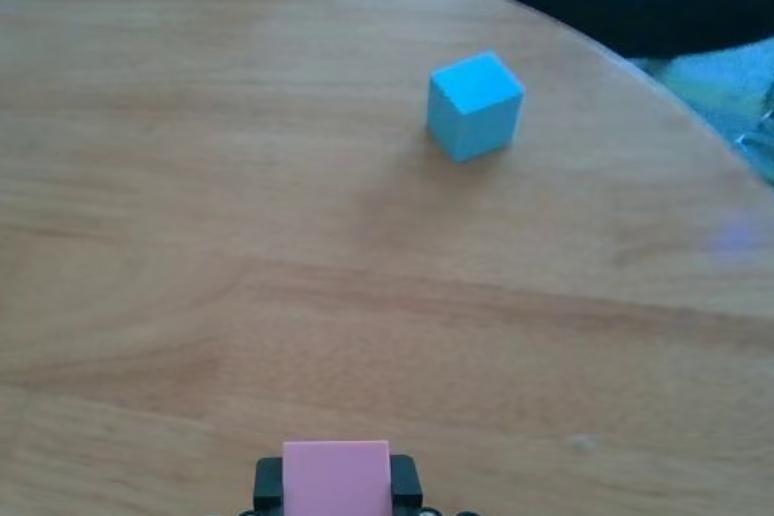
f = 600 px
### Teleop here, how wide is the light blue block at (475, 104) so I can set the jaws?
4.6 centimeters

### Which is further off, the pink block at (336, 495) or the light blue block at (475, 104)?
the light blue block

